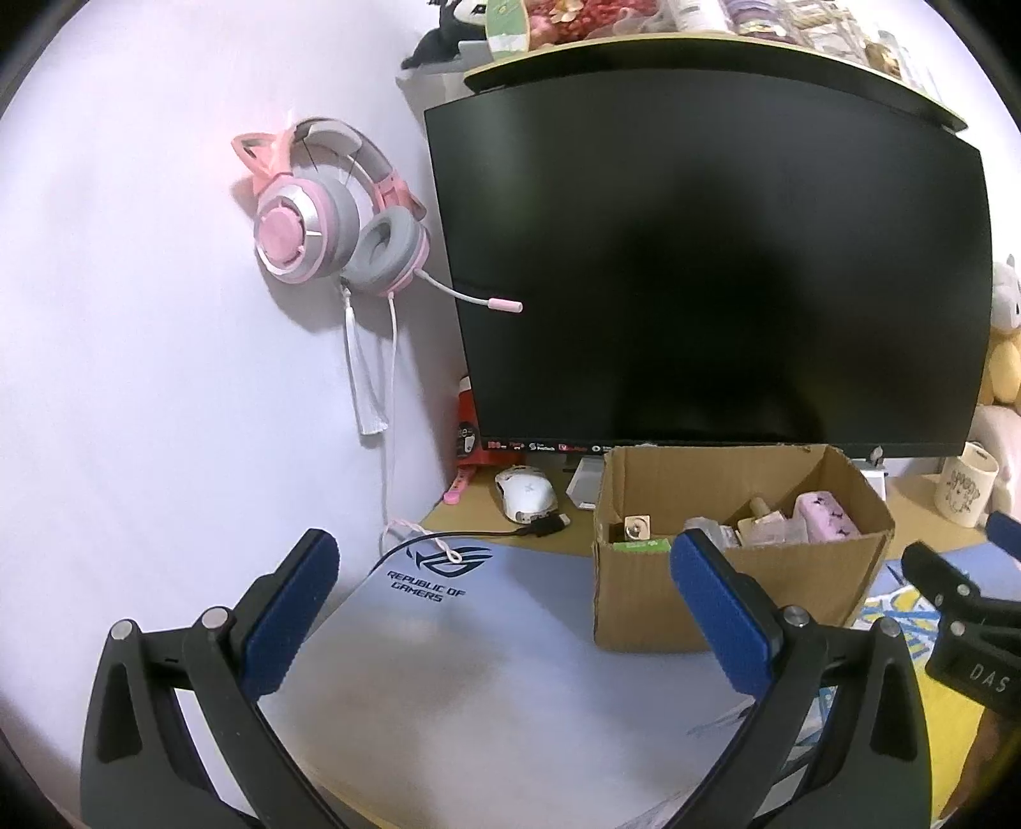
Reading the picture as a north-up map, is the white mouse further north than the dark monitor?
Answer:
no
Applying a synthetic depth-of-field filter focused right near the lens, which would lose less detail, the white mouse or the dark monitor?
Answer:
the dark monitor
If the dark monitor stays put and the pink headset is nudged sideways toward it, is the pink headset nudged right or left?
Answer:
right
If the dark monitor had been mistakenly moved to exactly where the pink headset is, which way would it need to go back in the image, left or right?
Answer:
right
